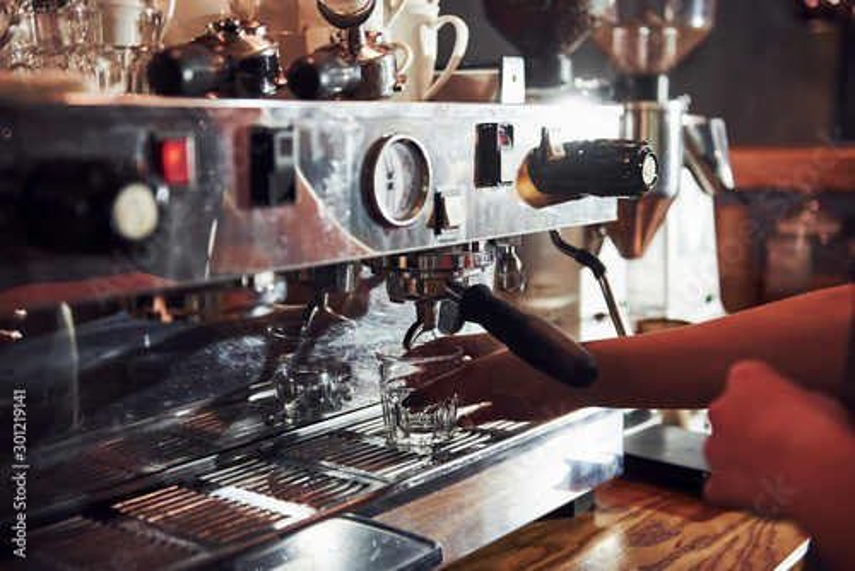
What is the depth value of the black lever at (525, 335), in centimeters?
106.7 cm
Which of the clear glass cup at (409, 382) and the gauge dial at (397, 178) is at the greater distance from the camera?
the clear glass cup
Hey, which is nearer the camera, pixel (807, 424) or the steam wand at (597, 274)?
pixel (807, 424)
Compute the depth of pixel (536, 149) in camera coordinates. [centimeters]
117.3 cm
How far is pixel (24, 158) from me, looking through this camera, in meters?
0.877 m
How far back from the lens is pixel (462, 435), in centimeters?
125.9 cm
